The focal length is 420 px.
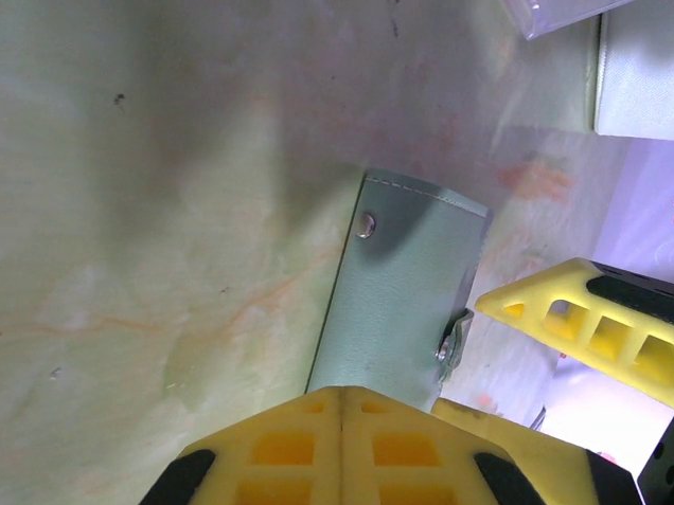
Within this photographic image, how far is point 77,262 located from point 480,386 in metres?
0.29

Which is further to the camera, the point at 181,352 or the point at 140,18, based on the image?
the point at 181,352

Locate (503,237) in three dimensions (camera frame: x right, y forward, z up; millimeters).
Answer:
(97, 241, 9)

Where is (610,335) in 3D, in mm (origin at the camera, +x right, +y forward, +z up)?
(81, 122, -24)

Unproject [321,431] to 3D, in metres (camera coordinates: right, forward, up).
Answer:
(-0.003, 0.071, -0.031)

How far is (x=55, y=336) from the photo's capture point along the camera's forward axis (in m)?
0.07

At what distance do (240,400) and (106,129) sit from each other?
2.83 inches

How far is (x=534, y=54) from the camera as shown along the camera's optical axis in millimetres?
200

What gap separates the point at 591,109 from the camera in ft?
1.08

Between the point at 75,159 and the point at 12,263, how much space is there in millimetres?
18

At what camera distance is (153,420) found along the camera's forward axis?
0.288ft

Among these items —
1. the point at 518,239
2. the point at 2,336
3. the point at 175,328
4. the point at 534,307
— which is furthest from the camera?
the point at 518,239

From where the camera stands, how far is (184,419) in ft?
0.31

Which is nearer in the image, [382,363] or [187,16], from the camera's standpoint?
[187,16]

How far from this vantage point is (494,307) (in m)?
0.14

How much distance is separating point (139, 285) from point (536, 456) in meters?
0.14

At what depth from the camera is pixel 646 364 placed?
0.373ft

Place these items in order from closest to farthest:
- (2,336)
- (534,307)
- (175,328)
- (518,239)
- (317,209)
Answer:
1. (2,336)
2. (175,328)
3. (317,209)
4. (534,307)
5. (518,239)

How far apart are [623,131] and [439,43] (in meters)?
0.28

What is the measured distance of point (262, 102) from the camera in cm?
8.7

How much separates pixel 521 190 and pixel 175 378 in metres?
0.22

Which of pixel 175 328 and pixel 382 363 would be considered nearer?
pixel 175 328

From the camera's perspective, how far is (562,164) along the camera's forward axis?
302 millimetres
